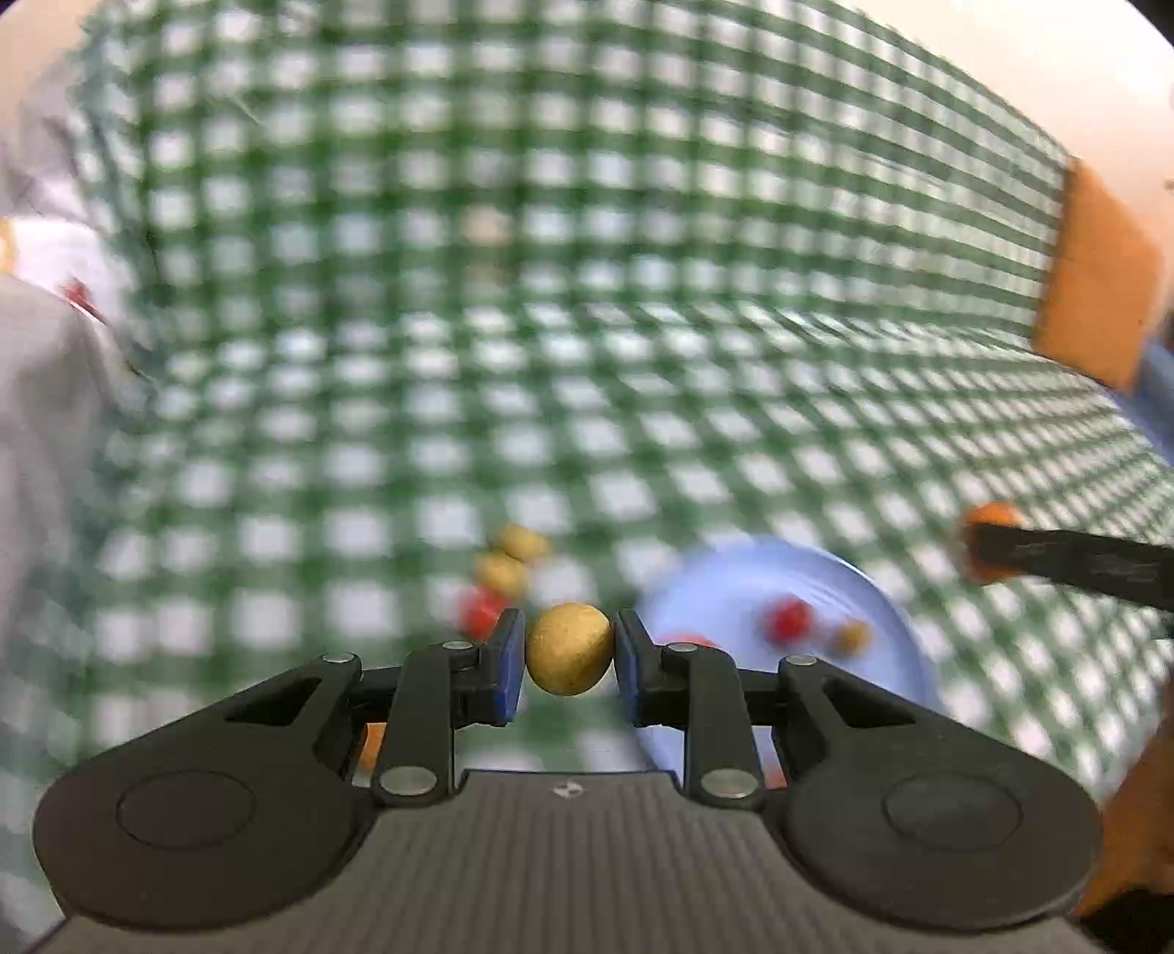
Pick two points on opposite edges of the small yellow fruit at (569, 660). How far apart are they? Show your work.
Real size ≈ 2.4 cm
Edges: (569, 604), (569, 695)
Apparent size = 695 − 604 = 91 px
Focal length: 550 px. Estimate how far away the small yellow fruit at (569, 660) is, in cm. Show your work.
Depth = focal length × real size / apparent size = 550 × 2.4 / 91 = 14.5 cm
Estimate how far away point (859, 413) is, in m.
0.499
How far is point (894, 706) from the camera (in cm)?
7.2
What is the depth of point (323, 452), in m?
0.376
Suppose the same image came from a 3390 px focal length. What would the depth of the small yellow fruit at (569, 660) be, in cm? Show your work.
Depth = focal length × real size / apparent size = 3390 × 2.4 / 91 = 89.4 cm
